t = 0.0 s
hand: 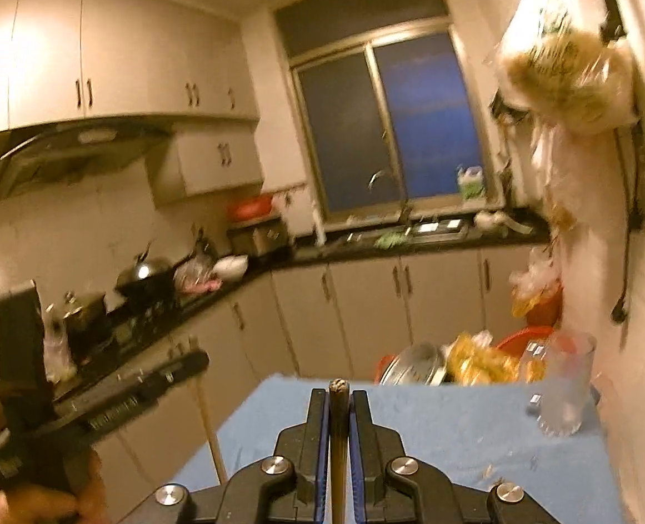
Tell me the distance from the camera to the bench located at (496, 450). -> 1.3 feet
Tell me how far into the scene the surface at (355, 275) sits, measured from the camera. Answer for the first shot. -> 5.4 feet
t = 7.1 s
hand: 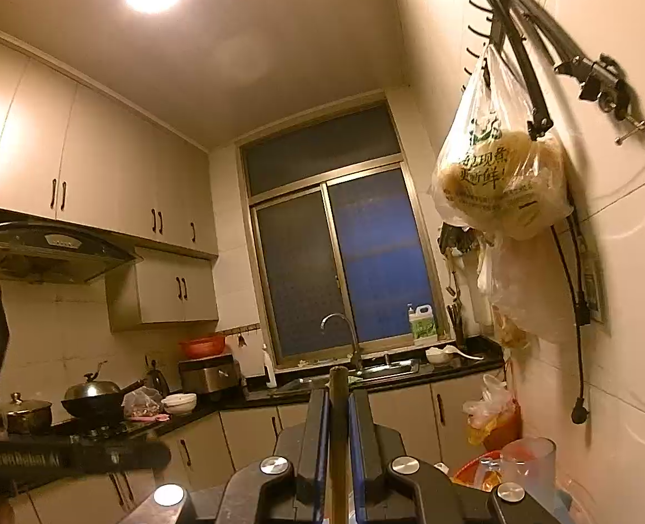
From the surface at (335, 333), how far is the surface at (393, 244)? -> 2.2 feet
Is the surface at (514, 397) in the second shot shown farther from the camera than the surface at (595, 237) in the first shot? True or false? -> True
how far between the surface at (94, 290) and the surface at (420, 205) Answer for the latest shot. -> 6.5 feet
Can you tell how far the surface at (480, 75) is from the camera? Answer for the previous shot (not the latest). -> 5.2 feet
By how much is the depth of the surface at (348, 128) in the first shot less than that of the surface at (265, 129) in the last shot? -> 1.1 feet
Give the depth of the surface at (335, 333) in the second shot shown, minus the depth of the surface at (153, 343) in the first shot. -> 3.3 feet
